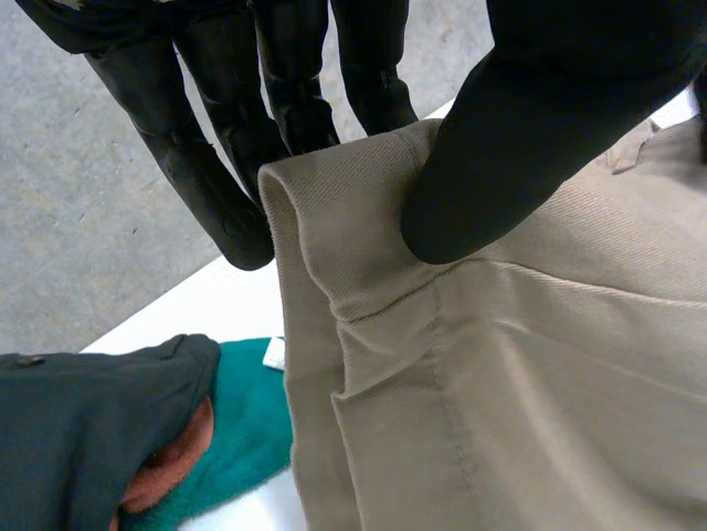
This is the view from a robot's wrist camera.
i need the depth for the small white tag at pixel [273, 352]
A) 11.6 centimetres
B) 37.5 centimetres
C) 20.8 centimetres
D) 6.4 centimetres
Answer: B
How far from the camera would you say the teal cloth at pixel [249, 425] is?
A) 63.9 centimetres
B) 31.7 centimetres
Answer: B
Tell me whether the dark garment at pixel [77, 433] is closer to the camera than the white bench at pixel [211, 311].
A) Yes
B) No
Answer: A
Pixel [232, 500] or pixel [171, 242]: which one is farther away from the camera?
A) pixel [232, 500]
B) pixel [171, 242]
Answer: B
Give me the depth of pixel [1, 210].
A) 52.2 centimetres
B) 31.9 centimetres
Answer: A
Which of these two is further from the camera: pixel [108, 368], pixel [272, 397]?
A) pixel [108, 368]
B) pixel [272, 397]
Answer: B
